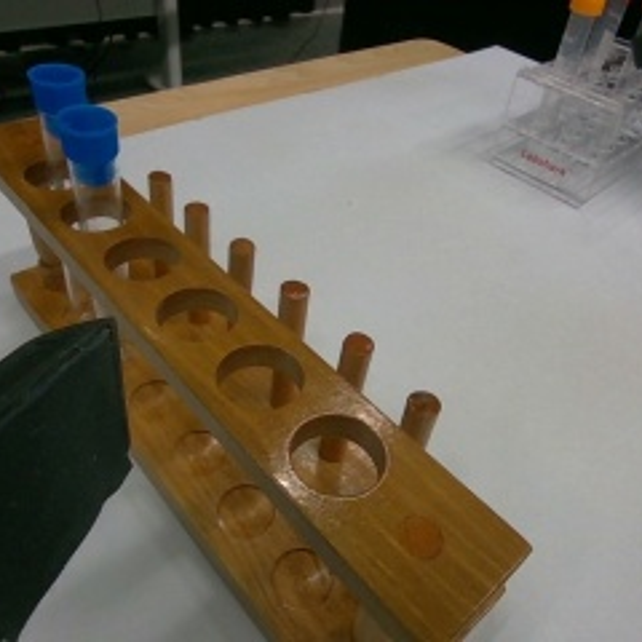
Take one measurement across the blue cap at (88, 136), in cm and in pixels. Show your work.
Real size ≈ 2.3 cm
Edges: (85, 104), (93, 184)
Size in pixels = sqrt((93 - 85)^2 + (184 - 104)^2) = 80 px
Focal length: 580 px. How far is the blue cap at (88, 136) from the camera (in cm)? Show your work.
Distance from the camera = focal length * real size / size in pixels = 580 * 2.3 / 80 = 16.7 cm
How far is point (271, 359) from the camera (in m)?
0.16
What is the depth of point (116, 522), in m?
0.21
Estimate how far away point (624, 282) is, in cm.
35.6
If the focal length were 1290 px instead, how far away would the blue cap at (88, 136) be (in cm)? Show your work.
Distance from the camera = focal length * real size / size in pixels = 1290 * 2.3 / 80 = 37.1 cm
